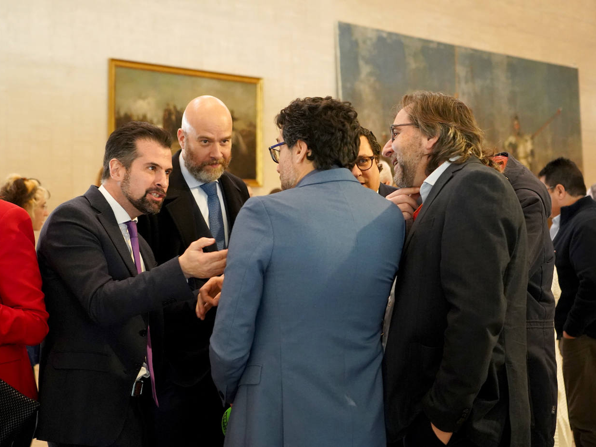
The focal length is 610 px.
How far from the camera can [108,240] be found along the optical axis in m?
2.78

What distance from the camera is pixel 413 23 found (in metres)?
10.9

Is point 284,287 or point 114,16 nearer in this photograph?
point 284,287

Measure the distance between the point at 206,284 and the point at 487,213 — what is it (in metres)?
1.35

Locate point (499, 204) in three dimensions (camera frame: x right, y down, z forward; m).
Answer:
(0.74, -0.07, 2.25)

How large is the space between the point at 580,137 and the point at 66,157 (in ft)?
33.8

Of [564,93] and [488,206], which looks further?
[564,93]

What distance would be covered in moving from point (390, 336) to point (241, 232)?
73 centimetres

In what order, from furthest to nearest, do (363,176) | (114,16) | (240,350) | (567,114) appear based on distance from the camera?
(567,114) → (114,16) → (363,176) → (240,350)

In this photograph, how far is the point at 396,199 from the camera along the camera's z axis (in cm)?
287

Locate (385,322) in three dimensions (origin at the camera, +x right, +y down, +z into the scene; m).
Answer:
(0.38, 0.43, 2.68)

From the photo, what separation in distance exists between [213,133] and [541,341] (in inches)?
89.8

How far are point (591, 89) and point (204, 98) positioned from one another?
39.3ft

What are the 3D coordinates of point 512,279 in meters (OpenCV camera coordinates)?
(0.82, 0.22, 2.34)

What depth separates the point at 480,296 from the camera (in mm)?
2178

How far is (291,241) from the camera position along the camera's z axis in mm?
2189

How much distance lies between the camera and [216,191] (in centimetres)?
390

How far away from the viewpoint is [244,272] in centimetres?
217

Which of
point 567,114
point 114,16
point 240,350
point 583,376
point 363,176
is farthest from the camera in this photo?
point 567,114

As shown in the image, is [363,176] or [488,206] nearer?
[488,206]

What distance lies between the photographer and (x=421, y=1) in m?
11.1

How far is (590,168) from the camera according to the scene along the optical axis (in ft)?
42.9

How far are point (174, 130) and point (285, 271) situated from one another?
6611 millimetres
